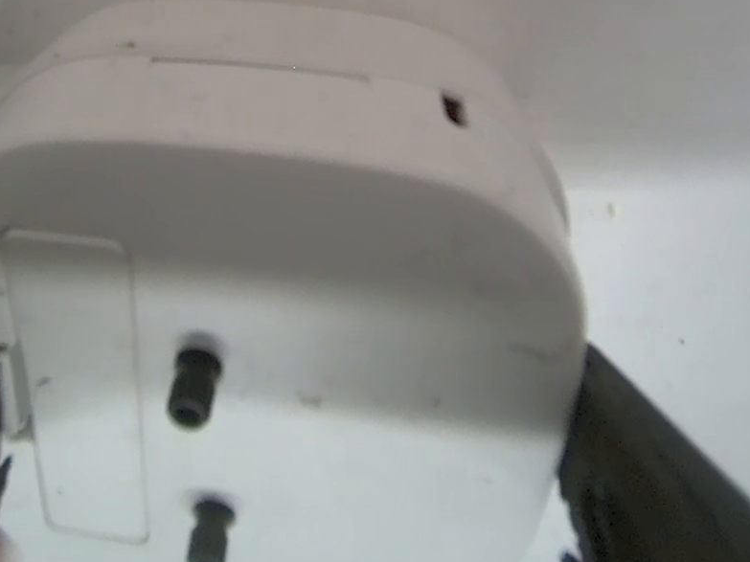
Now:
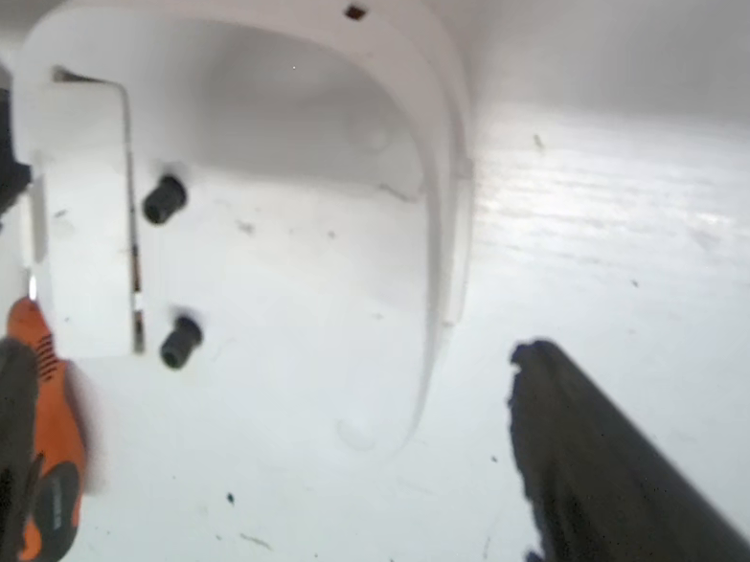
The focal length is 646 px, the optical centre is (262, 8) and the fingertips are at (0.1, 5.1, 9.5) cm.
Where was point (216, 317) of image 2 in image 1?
[256, 497]
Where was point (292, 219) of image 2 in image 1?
[380, 387]
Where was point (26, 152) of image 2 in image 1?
out of view
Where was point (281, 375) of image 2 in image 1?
[345, 560]
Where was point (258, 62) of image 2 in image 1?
[347, 208]
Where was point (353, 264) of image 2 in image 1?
[461, 430]
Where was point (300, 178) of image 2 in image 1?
[396, 341]
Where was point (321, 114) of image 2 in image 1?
[436, 267]
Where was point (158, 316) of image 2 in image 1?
[169, 502]
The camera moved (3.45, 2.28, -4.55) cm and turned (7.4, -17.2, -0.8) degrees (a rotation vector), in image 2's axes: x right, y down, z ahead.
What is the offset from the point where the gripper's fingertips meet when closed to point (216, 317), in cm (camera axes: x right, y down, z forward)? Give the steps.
Match in image 1: (256, 497)
Lens distortion: small
Without the rotation = (256, 497) rotated by (-7.4, 17.2, 0.8) degrees = (458, 672)
Shift in y = 672 − 317 = 355 px
Pixels from centre = 672 − 8 = 664 px
Depth = (focal length × move down − pixels from centre × move ahead) / shift = (646 × 2.28 − 664 × (-4.55)) / 355 = (1472.88 − (-3021.2)) / 355 = 4494.08 / 355 = 12.7 cm
Right of the camera ≈ -0.9 cm
Down from the camera ≈ 5.6 cm
Offset = (right, down, depth) − fingertips = (-0.9, 5.6, 12.7) − (0.1, 5.1, 9.5) = (-1.0, 0.5, 3.2) cm
Between the fingers? no
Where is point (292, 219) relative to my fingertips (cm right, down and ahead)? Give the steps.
Match in image 1: (380, 387)
Lens distortion: small
Without the rotation = (380, 387) rotated by (-7.4, 17.2, 0.8) degrees = (616, 567)
Shift in y = 567 − 219 = 348 px
Pixels from centre = 567 − 8 = 559 px
Depth = (focal length × move down − pixels from centre × move ahead) / shift = (646 × 2.28 − 559 × (-4.55)) / 348 = (1472.88 − (-2543.45)) / 348 = 4016.33 / 348 = 11.5 cm
Right of the camera ≈ 0.5 cm
Down from the camera ≈ 3.5 cm
Offset = (right, down, depth) − fingertips = (0.5, 3.5, 11.5) − (0.1, 5.1, 9.5) = (0.4, -1.6, 2.0) cm
Between the fingers? no
